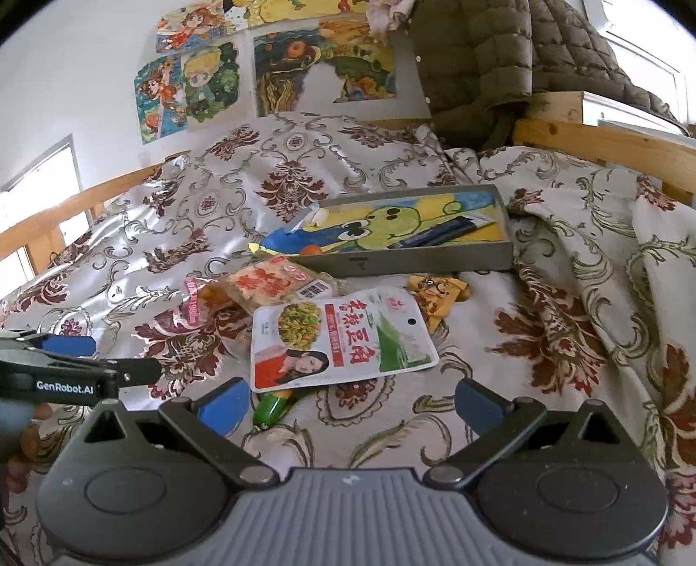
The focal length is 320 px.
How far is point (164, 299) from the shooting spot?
419 millimetres

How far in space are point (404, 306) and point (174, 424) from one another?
258mm

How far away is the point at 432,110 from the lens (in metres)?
0.836

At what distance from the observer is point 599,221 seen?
0.905 ft

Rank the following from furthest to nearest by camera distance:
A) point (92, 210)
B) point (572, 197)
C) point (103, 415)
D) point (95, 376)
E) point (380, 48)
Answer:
1. point (380, 48)
2. point (92, 210)
3. point (572, 197)
4. point (95, 376)
5. point (103, 415)

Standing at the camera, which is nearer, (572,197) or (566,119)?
(572,197)

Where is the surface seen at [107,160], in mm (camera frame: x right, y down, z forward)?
(-1171, -678, 1099)

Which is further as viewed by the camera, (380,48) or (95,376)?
(380,48)

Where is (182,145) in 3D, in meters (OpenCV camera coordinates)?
(-0.715, -0.662, 1.104)

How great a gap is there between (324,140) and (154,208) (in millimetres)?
458

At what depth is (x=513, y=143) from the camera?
2.108ft

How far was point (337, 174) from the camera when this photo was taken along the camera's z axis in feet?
2.260

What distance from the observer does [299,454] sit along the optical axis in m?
0.201

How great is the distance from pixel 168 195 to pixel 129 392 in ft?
2.217

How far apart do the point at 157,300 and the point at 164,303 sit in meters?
0.019

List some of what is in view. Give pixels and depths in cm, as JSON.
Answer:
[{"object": "white pouch", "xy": [343, 337], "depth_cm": 28.0}, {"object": "cracker pack", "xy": [271, 283], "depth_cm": 35.6}, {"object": "dark blue stick packet", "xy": [440, 233], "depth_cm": 43.8}]

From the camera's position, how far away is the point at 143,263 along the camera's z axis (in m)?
0.511

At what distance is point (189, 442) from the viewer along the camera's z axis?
63 millimetres
